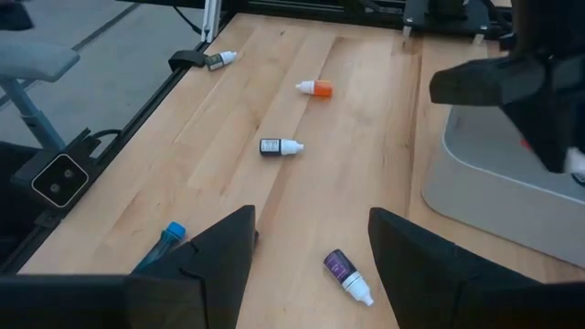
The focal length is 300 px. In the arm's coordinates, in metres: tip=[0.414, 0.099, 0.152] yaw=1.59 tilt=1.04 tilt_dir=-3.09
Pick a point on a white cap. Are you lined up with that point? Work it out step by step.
White cap: at (291, 146)
Going straight down, the gripper lands at: (313, 318)
Offset right in the image: about -0.018 m
Offset up in the image: about 0.170 m
Image right, in the arm's axes = (cos(yaw), sin(yaw)) = (cos(1.59), sin(1.59)) = (-0.019, 1.000)
Image up, in the arm's axes = (-sin(yaw), cos(yaw)) = (-1.000, -0.019)
Move = offset right * image right + offset up * image up = -0.018 * (-0.019, 1.000) + 0.170 * (-1.000, -0.019) = (-0.170, -0.021) m
New position = tip + move = (0.414, 0.099) + (-0.170, -0.021) = (0.244, 0.078) m
Distance to move = sqrt((-0.170)^2 + (-0.021)^2) = 0.171 m
Lined up (within 0.02 m)? 0.171 >= 0.02, so no
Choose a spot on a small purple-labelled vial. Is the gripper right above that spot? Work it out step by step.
Small purple-labelled vial: at (340, 266)
Going straight down, the gripper lands at: (313, 318)
Offset right in the image: about 0.024 m
Offset up in the image: about 0.035 m
Image right, in the arm's axes = (cos(yaw), sin(yaw)) = (cos(1.59), sin(1.59)) = (-0.019, 1.000)
Image up, in the arm's axes = (-sin(yaw), cos(yaw)) = (-1.000, -0.019)
Move = offset right * image right + offset up * image up = 0.024 * (-0.019, 1.000) + 0.035 * (-1.000, -0.019) = (-0.035, 0.023) m
New position = tip + move = (0.414, 0.099) + (-0.035, 0.023) = (0.379, 0.122) m
Distance to move = sqrt((-0.035)^2 + 0.023^2) = 0.042 m
Lined up (within 0.02 m)? 0.042 >= 0.02, so no
